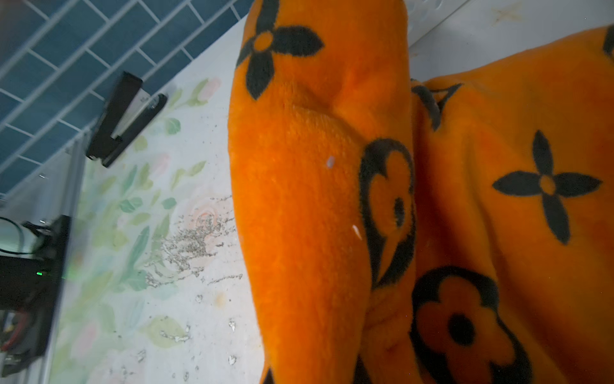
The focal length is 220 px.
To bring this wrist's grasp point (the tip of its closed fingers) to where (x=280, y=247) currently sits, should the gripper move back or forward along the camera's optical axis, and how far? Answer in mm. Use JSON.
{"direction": "back", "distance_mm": 27}

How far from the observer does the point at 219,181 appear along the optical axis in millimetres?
255

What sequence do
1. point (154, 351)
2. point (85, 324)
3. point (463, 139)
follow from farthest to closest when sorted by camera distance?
point (85, 324)
point (154, 351)
point (463, 139)

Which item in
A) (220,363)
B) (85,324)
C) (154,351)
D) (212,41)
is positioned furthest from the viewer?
(212,41)

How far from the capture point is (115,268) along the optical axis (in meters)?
0.272

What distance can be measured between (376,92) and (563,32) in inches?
7.96

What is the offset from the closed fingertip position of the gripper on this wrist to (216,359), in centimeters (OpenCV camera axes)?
(-7.8, 7.6, 8.5)

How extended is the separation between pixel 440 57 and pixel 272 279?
0.240 m

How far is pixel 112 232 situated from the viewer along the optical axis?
0.303 metres

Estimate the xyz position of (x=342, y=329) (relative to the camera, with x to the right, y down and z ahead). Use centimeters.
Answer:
(1.0, 3.6, 6.3)

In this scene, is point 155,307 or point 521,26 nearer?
point 521,26

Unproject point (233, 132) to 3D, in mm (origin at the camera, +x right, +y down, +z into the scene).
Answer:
(-33, -26, 93)

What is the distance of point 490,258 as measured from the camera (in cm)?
12.1

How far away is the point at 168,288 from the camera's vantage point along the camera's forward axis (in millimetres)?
227

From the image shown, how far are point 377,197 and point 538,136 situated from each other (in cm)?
12.9

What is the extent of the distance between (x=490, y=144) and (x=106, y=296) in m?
0.404

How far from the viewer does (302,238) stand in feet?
0.221

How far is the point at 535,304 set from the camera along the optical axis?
110 mm

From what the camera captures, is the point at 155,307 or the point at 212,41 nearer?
the point at 155,307

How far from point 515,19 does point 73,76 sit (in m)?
0.667

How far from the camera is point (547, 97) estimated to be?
136 mm

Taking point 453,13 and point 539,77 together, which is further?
point 453,13

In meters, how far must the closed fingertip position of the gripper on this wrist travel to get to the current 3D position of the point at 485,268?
0.099

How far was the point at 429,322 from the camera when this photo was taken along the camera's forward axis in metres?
0.117

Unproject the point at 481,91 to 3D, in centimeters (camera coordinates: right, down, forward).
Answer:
(11.6, -6.7, 14.5)

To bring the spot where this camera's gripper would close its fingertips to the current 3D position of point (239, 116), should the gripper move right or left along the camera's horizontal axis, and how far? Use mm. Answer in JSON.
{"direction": "left", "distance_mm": 31}

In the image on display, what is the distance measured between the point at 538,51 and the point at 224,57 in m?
0.388
